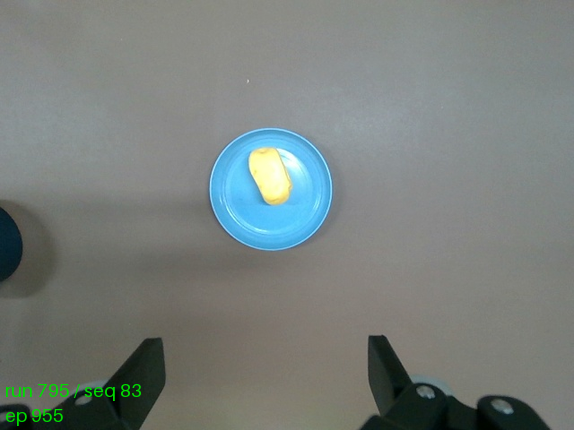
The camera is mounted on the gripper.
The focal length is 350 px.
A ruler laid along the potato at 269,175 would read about 9 cm.
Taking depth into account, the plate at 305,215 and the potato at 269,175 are 10 cm apart.
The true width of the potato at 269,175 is 5 cm.
